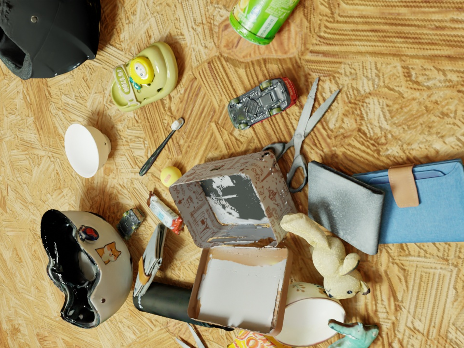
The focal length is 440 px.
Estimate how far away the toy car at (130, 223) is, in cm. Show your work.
Opposite edges: (139, 210), (119, 233)
Real size parallel to the image plane ≈ 6.7 cm
Apparent size = √((139 - 119)² + (233 - 210)²) = 30 px
Distance = focal length × real size / apparent size = 440 × 6.7 / 30 = 98.3 cm
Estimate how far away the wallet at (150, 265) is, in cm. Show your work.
Opposite edges: (167, 228), (133, 296)
Real size parallel to the image plane ≈ 15.6 cm
Apparent size = √((167 - 133)² + (296 - 228)²) = 76 px
Distance = focal length × real size / apparent size = 440 × 15.6 / 76 = 90.3 cm
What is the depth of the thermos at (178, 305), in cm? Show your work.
Opposite edges: (133, 303), (233, 329)
Real size parallel to the image plane ≈ 20.8 cm
Apparent size = √((233 - 133)² + (329 - 303)²) = 103 px
Distance = focal length × real size / apparent size = 440 × 20.8 / 103 = 88.9 cm
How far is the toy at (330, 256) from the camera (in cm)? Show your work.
Opposite edges: (296, 213), (353, 297)
Real size parallel to the image plane ≈ 14.4 cm
Apparent size = √((353 - 296)² + (297 - 213)²) = 102 px
Distance = focal length × real size / apparent size = 440 × 14.4 / 102 = 62.1 cm
